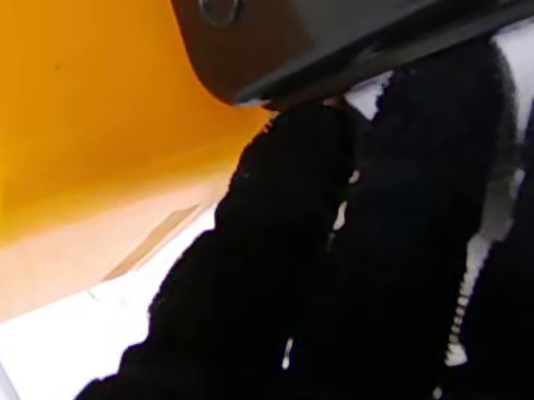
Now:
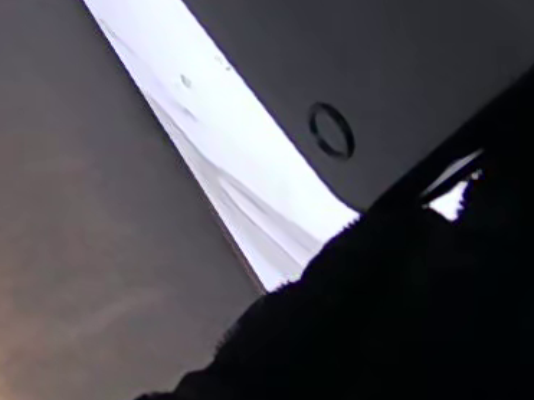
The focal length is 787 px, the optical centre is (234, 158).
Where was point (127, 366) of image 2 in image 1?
out of view
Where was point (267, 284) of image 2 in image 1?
out of view
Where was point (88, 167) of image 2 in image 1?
out of view
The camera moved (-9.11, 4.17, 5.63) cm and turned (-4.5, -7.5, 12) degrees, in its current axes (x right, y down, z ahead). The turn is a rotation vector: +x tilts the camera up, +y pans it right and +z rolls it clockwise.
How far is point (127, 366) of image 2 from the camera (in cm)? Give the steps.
In image 1: out of view, so can't triangulate
Depth ≈ 38.8 cm
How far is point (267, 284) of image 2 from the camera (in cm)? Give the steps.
In image 1: out of view, so can't triangulate
Depth ≈ 41.9 cm
